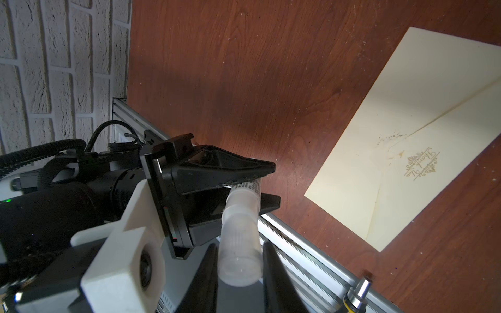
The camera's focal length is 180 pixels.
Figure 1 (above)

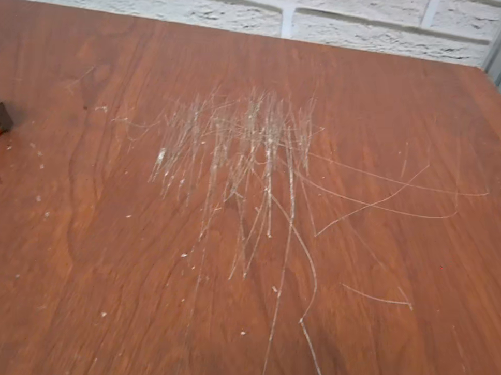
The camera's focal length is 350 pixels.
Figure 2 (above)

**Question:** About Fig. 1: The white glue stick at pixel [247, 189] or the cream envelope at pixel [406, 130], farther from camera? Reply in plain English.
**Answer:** When the white glue stick at pixel [247, 189] and the cream envelope at pixel [406, 130] are compared by camera distance, the farther is the cream envelope.

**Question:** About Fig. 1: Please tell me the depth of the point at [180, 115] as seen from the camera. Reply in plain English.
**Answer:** Along the camera's viewing axis, the point at [180, 115] is 41 cm out.

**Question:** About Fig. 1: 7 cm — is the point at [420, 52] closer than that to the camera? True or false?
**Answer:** false

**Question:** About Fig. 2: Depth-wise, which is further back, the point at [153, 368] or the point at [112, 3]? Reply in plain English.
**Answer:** Looking at the point at [153, 368] and the point at [112, 3], the one further back is the point at [112, 3].

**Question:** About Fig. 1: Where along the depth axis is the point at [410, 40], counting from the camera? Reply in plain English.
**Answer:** Measured from the camera, the point at [410, 40] is 19 cm away.

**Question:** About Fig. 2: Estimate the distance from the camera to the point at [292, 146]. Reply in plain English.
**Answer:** The z-distance from the camera to the point at [292, 146] is 28 cm.

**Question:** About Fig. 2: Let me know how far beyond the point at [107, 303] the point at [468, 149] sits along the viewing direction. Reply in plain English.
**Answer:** The range offset of the point at [468, 149] beyond the point at [107, 303] is 11 cm.

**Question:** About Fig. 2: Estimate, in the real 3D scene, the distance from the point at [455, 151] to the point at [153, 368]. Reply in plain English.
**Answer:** In the real scene, the point at [455, 151] and the point at [153, 368] are separated by 28 cm, point to point.

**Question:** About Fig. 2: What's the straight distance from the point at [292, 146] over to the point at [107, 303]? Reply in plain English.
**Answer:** The estimated distance from the point at [107, 303] to the point at [292, 146] is 17 cm.

